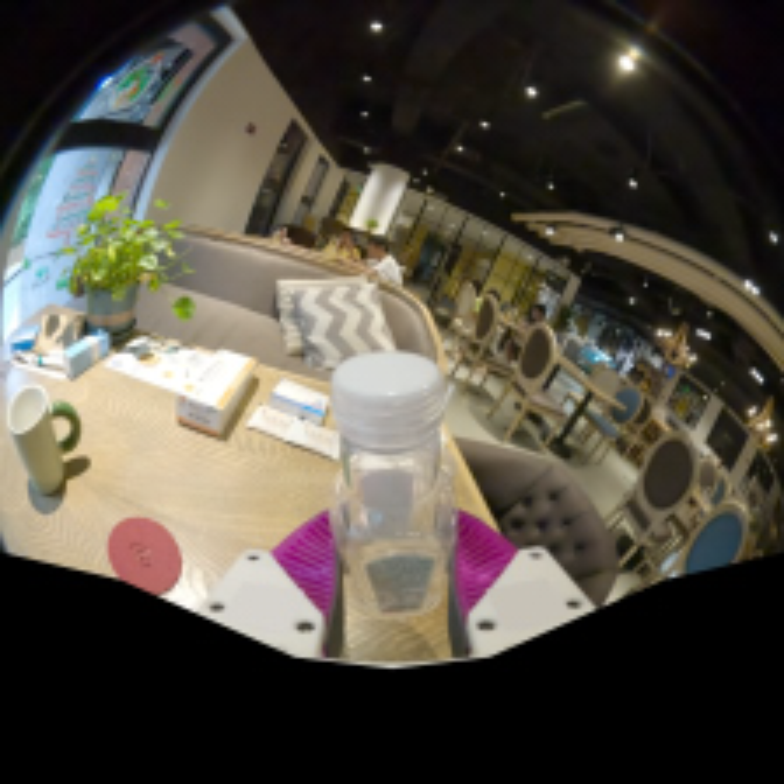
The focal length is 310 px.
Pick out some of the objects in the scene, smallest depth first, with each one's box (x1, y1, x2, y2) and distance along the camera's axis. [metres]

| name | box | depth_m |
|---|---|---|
| tissue box | [175, 350, 256, 438] | 0.391 |
| tissue box | [270, 378, 329, 424] | 0.487 |
| gray tufted armchair | [458, 438, 620, 606] | 0.784 |
| chevron pillow | [294, 284, 396, 371] | 1.195 |
| gray sofa | [136, 228, 444, 378] | 1.276 |
| chevron pillow | [276, 276, 368, 357] | 1.277 |
| round back chair | [514, 322, 560, 392] | 2.210 |
| round back chair | [609, 385, 644, 427] | 2.652 |
| round back chair | [592, 368, 620, 396] | 3.116 |

